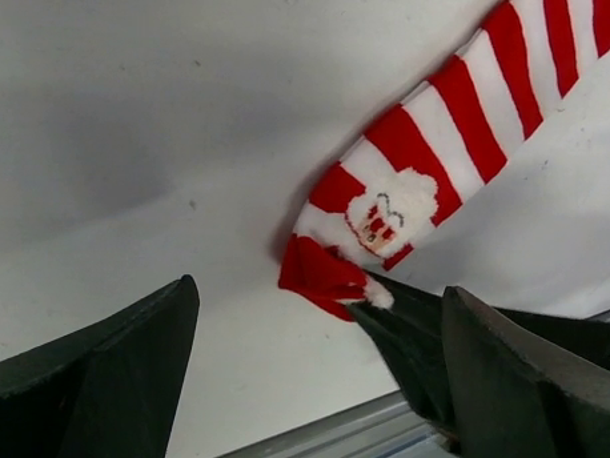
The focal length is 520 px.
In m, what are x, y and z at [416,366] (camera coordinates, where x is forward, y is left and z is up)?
(0.241, -0.052, -0.065)

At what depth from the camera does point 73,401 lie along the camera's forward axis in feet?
0.275

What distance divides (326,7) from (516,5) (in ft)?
0.297

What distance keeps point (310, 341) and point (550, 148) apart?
18.1 cm

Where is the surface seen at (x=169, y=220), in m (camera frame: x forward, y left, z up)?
(0.190, 0.048, 0.003)

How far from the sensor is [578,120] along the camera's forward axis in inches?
11.86

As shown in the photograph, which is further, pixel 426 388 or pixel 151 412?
pixel 426 388

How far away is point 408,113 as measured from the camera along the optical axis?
8.40 inches

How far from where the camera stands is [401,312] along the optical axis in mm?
239

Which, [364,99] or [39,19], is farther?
[364,99]

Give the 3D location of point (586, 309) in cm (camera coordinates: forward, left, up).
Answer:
(51.5, -28.9, -8.3)

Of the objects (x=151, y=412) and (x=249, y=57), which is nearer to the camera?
(x=151, y=412)

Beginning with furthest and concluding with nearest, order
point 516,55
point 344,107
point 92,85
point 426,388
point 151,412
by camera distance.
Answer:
1. point 426,388
2. point 516,55
3. point 344,107
4. point 92,85
5. point 151,412

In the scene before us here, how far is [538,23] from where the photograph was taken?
0.221 meters

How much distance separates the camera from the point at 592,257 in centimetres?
43.7

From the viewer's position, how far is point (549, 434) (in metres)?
0.071

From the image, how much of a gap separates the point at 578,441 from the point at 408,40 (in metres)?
0.170

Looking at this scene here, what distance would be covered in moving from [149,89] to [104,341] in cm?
8.8

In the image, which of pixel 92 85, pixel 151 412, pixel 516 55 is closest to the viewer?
pixel 151 412

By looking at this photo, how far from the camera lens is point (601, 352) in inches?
7.37

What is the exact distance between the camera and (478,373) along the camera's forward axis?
109 mm

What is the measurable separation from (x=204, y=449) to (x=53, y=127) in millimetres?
197

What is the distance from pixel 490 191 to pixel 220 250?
165 millimetres
